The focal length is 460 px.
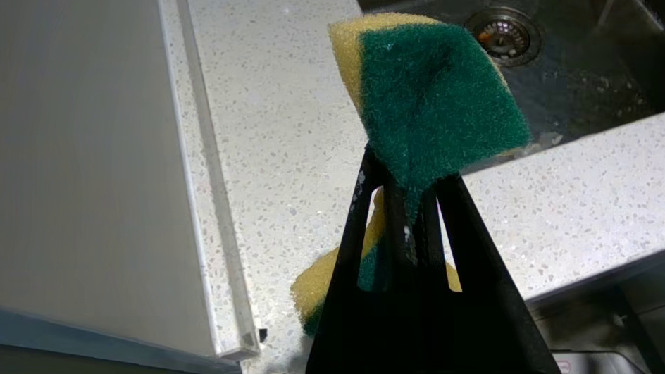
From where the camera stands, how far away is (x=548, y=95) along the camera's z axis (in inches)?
24.85

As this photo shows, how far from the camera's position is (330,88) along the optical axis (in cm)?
40.9

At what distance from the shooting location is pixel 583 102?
2.040 feet

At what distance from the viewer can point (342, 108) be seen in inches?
15.68

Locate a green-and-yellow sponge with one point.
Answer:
(434, 93)

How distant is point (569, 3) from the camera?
0.70m
